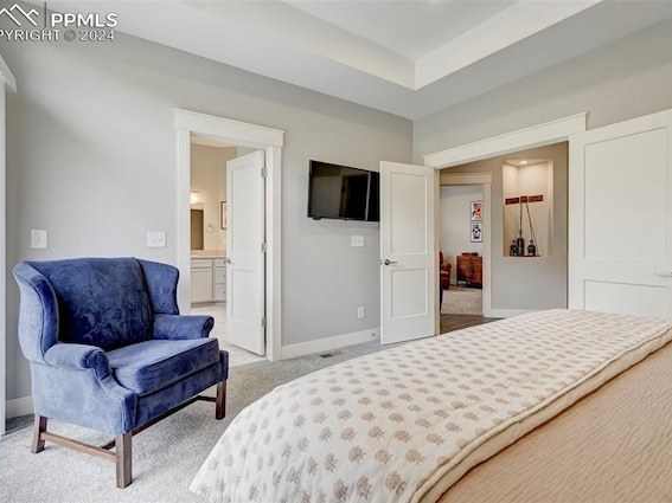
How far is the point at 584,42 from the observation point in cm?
270

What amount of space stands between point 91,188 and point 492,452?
2.90m

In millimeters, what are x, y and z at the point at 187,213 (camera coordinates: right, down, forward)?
(-1192, -306, 2903)

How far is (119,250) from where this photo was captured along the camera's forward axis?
265 cm

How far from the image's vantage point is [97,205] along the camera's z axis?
2587 millimetres

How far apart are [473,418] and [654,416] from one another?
424 mm

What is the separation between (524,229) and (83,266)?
5.83 meters

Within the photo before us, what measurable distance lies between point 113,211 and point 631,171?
378 cm

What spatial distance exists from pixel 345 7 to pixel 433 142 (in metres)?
1.92

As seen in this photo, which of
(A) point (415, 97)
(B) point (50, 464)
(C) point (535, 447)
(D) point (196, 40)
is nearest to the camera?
(C) point (535, 447)

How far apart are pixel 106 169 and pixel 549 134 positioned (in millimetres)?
3612

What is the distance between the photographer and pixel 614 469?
1.91 feet

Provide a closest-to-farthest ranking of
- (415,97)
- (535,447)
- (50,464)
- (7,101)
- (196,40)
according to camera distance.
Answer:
(535,447)
(50,464)
(7,101)
(196,40)
(415,97)

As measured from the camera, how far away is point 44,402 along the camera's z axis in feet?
6.04

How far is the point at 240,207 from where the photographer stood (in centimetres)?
387

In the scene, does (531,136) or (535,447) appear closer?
(535,447)

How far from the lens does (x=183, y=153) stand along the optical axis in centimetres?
290

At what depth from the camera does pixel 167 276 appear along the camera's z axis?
2.48 m

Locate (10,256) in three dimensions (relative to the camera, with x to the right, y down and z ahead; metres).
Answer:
(-2.06, 0.03, 2.32)

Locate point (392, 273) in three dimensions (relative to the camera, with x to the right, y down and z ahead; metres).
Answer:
(0.64, 0.25, 3.93)

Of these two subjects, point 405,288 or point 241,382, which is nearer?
point 241,382

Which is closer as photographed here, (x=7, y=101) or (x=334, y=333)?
(x=7, y=101)

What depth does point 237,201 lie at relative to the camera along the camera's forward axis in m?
3.91
